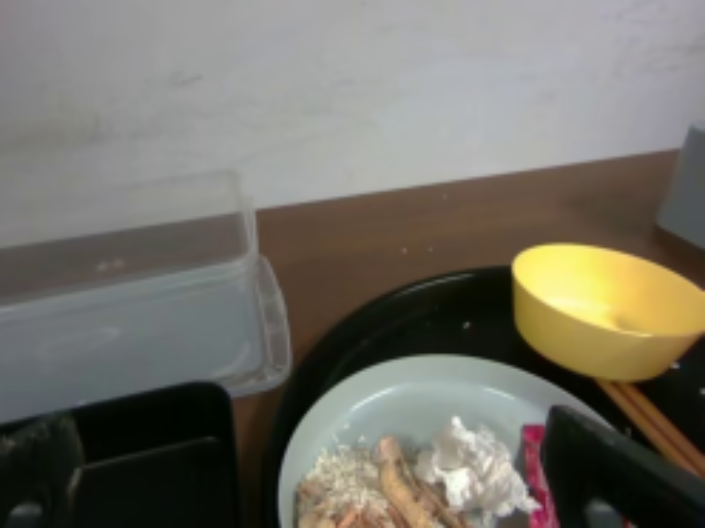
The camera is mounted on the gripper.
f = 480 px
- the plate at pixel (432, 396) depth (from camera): 0.318 metres
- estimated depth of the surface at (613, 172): 0.652 metres
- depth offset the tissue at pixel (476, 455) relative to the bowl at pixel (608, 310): -0.098 metres
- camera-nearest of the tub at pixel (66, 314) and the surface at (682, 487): The surface at (682, 487)
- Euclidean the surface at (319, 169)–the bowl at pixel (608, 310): 0.370 metres
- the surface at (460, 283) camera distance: 0.411 metres
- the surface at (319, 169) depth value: 0.612 metres
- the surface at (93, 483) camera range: 0.271 metres
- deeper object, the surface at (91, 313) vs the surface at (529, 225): The surface at (529, 225)
